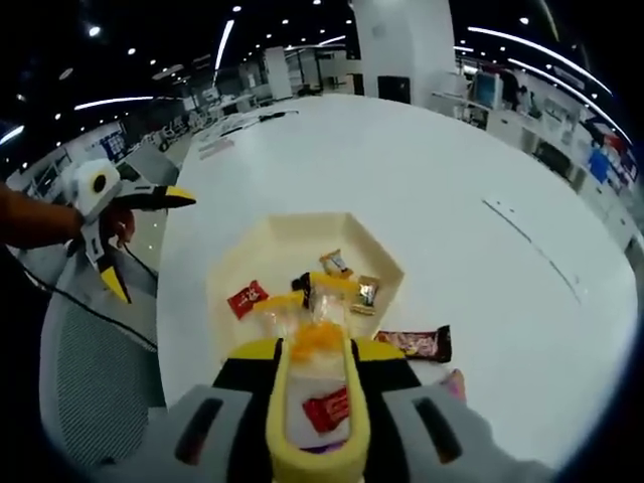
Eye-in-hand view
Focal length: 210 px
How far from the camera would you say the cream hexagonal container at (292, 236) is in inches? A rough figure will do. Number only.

11

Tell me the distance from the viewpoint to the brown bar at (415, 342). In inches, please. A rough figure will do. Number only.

7

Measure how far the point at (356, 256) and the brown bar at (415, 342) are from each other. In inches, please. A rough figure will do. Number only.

5

